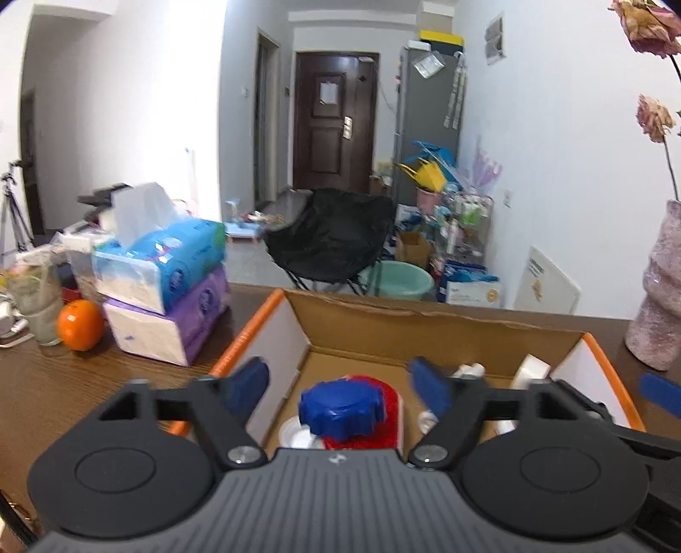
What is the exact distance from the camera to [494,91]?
5.238ft

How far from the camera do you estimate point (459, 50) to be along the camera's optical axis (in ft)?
7.01

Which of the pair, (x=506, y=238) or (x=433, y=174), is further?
(x=433, y=174)

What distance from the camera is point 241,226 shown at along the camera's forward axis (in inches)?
101.86

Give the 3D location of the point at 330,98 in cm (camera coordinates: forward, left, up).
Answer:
(390.8, 12.5, 259.8)

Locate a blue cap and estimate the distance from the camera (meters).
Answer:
(340,410), 0.172 meters

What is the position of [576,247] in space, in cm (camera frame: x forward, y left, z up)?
(89.6, -84.3, 13.1)

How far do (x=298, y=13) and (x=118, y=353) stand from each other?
4670 mm

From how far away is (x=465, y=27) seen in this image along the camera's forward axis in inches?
78.00

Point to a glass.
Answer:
(36, 310)

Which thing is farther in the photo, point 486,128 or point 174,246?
point 486,128

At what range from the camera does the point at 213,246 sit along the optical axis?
0.34 meters

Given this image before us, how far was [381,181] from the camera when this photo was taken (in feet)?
13.02

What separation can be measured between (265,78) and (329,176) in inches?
67.78

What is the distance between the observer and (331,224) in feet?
5.27

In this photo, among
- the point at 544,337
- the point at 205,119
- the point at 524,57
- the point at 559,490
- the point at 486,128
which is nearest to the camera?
the point at 559,490

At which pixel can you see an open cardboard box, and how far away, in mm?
(425, 314), 292 mm

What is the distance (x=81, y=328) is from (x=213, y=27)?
8.728 feet

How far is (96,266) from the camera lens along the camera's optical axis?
0.26m

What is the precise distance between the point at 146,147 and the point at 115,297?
2.75 meters
